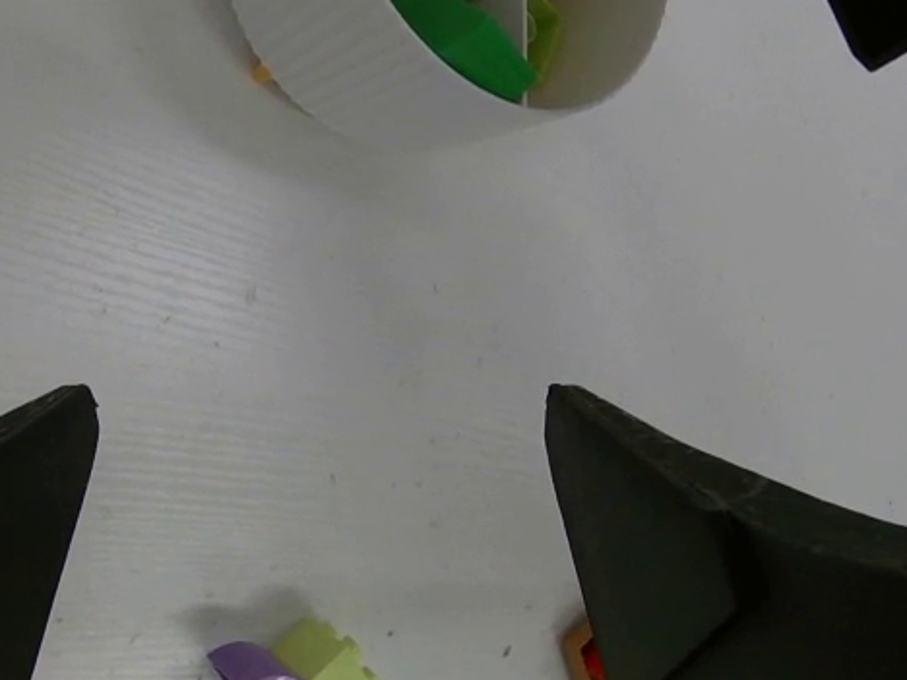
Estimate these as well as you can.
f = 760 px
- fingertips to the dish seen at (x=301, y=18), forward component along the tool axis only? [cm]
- 13.7 centimetres
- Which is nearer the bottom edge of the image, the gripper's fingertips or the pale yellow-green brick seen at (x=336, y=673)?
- the pale yellow-green brick seen at (x=336, y=673)
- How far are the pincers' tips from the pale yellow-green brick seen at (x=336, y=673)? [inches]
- 6.3 inches
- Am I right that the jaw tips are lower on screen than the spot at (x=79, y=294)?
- yes
